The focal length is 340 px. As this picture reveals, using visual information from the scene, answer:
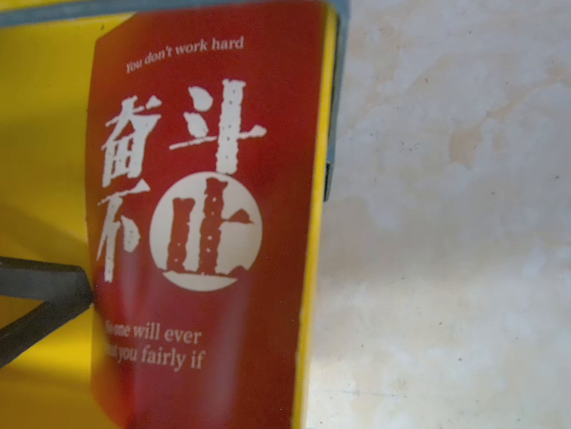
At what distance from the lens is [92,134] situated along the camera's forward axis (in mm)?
108

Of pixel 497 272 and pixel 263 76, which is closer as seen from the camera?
pixel 263 76

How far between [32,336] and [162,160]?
9.3 cm

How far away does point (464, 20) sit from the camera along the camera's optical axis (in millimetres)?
219

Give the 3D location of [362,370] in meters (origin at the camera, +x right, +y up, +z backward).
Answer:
(0.040, -0.079, -0.190)

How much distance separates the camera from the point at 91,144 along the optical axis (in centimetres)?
10.9

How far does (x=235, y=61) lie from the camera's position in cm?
9.3

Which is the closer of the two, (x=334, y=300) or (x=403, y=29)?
(x=334, y=300)

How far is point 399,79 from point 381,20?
36mm

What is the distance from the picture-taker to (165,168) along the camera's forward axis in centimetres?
9.2

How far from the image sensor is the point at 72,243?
0.149 meters

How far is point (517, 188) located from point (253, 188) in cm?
16.5

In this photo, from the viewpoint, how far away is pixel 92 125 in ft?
0.355

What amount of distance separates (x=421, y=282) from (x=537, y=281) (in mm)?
51

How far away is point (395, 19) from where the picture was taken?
22.3 cm

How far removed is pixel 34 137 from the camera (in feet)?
0.519

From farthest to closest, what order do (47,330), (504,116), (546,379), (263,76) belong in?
1. (504,116)
2. (546,379)
3. (47,330)
4. (263,76)

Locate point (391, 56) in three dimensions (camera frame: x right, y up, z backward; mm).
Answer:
(57, 83, -219)

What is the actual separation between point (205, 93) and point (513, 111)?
179 millimetres

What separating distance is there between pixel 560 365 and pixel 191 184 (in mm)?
195

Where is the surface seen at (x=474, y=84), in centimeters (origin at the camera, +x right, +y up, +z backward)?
(9.8, 6.4, -21.2)

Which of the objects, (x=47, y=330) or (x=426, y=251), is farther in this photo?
(x=426, y=251)

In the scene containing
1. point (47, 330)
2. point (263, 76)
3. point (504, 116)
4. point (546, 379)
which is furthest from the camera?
point (504, 116)
